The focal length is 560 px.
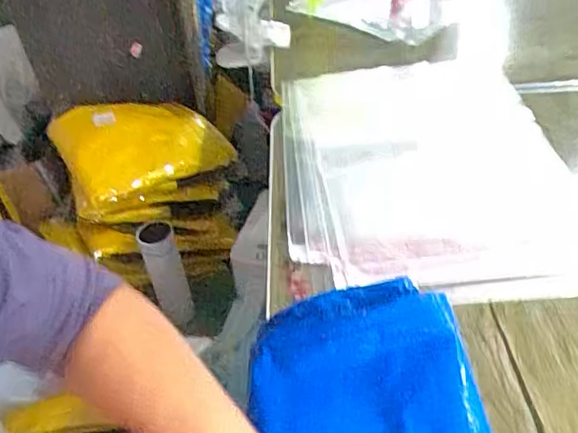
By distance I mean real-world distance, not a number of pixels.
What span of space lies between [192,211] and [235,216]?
0.083m

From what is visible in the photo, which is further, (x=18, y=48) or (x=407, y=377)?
(x=18, y=48)

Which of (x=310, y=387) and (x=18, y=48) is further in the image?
(x=18, y=48)

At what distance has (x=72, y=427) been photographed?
0.861 m

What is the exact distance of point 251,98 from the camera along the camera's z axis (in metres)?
1.105

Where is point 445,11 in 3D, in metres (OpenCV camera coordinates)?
(0.314, -0.413, 1.134)

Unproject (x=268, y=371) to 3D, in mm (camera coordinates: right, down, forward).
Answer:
(-16, 121, 441)

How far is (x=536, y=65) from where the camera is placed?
955 mm

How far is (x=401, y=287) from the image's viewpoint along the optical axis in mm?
422

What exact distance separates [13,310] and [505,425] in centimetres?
37.3

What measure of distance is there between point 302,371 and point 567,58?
761 millimetres

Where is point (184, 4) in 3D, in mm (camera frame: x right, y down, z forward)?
(-188, -383, 1019)

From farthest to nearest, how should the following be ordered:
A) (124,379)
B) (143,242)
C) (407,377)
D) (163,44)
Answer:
(163,44) → (143,242) → (407,377) → (124,379)

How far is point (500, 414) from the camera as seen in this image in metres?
0.462

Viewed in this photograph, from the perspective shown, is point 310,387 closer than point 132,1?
Yes

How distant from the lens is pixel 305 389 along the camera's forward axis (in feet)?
1.383

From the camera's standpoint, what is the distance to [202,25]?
1084mm

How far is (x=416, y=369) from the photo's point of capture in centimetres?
39.3

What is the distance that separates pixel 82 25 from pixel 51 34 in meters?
0.058

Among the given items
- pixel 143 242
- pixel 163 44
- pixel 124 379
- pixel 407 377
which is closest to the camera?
pixel 124 379

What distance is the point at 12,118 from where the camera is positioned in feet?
3.520

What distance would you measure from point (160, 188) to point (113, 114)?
158mm

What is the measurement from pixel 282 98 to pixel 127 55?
0.427 m
